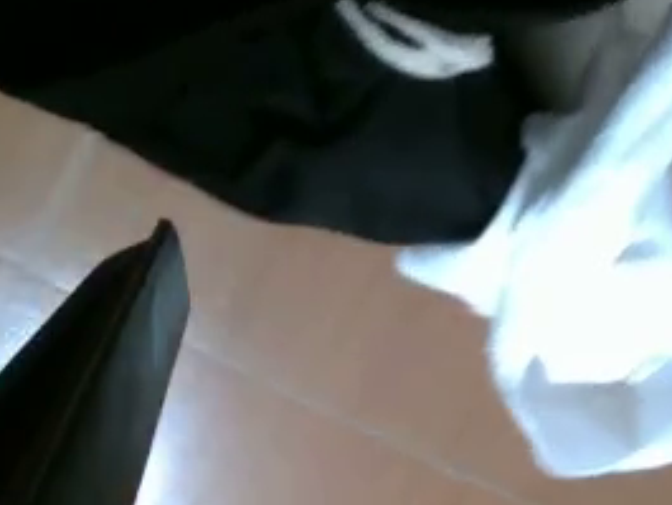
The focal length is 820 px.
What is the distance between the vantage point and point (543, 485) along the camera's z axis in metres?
0.740

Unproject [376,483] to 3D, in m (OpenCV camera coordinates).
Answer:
(0.037, 0.204, 0.724)

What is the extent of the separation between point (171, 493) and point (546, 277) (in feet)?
1.622

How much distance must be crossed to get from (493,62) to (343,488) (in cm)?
53.1

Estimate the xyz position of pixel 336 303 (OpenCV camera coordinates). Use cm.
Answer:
(0.2, 4.1, 66.5)

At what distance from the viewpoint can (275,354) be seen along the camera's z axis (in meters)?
0.675

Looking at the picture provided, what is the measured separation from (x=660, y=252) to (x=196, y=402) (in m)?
0.474

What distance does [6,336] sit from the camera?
0.651 metres

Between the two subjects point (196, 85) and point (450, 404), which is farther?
point (450, 404)

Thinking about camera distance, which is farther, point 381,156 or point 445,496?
point 445,496

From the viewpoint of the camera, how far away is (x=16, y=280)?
0.640 meters

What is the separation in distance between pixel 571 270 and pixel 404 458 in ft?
1.485

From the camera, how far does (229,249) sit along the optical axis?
64.5 centimetres

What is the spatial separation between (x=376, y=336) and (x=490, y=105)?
42.4cm

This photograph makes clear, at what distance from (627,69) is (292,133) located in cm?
11.6

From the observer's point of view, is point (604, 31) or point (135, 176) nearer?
point (604, 31)

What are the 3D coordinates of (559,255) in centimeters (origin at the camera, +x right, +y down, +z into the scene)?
(8.1, 0.1, 29.5)

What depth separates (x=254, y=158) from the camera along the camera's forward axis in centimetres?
30.3

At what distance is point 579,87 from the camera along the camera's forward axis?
28.2cm

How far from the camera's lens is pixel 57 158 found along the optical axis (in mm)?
615

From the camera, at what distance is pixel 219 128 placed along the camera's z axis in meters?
0.297
